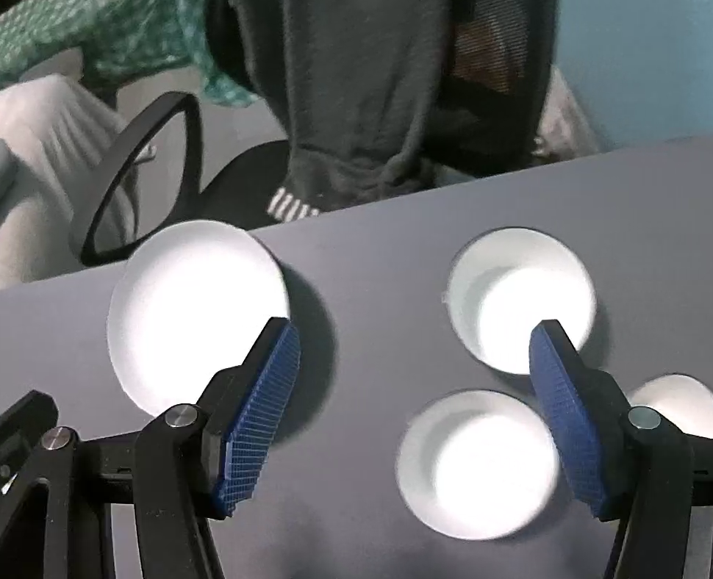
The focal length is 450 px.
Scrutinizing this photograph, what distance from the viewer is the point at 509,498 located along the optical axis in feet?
0.957

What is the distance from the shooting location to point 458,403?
0.302 metres

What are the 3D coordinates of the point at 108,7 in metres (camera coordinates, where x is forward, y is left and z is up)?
(1.047, 0.802, 0.807)

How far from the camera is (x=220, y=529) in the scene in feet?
1.108

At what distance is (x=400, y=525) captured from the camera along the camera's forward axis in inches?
12.69

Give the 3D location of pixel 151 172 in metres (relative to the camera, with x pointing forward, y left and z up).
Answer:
(1.242, 0.625, 0.326)

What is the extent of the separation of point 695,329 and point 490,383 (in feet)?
0.645

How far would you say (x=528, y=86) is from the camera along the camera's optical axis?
351mm

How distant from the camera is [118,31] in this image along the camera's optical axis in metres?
1.145

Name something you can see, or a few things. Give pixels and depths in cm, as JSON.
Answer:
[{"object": "bowls", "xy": [477, 462], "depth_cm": 31.7}, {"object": "plate", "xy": [198, 305], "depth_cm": 38.1}]

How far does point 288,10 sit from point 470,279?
13.49 inches

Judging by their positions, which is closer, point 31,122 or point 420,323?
point 420,323

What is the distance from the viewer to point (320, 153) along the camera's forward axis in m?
0.610

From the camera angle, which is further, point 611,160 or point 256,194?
point 256,194

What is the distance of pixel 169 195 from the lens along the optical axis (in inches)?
47.67

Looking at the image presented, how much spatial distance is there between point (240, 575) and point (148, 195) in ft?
3.764

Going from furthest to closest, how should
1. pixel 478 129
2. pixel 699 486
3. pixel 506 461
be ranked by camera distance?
1. pixel 478 129
2. pixel 506 461
3. pixel 699 486

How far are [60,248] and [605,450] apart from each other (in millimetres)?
1094
